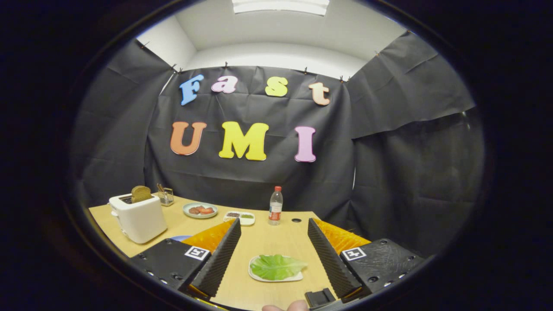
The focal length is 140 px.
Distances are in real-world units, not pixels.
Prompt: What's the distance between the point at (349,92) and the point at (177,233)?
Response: Just about 166.2 centimetres.

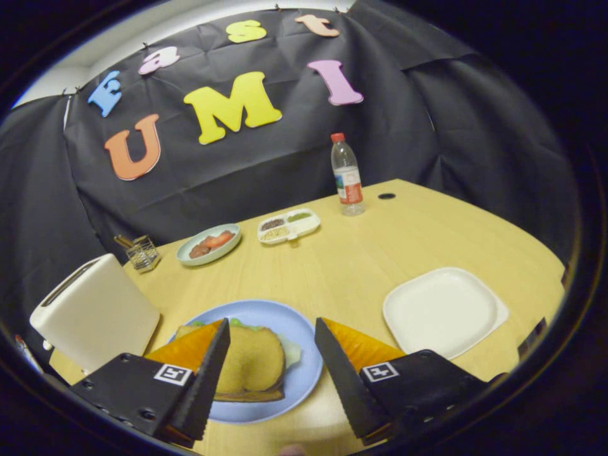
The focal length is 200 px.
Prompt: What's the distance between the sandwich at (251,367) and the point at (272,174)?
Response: Just about 76.2 centimetres.

